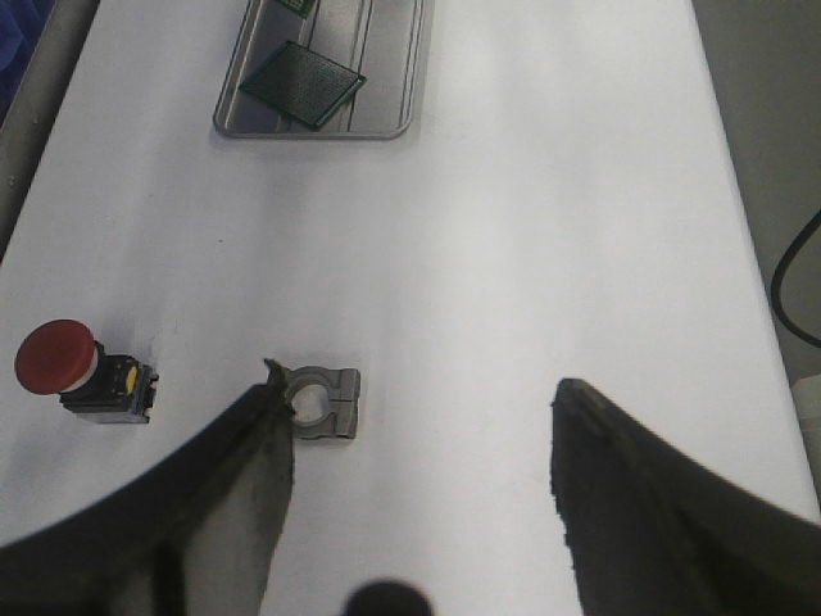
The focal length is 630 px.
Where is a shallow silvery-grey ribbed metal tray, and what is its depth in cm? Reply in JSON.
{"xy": [375, 37], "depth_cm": 49.2}
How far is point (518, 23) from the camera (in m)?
0.48
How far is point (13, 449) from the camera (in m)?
0.37
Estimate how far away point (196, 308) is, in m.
0.40
